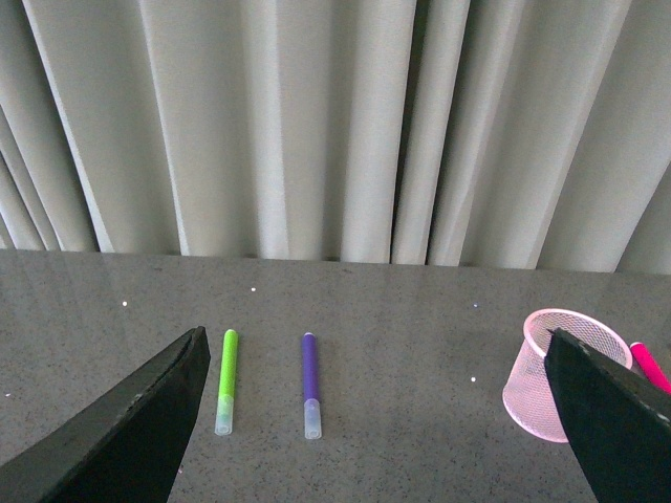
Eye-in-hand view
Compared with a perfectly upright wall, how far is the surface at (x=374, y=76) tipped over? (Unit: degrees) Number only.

4

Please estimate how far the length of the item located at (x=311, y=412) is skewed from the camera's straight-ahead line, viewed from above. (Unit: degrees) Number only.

7

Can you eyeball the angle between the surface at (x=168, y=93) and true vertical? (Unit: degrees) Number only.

3

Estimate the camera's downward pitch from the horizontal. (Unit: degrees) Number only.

30

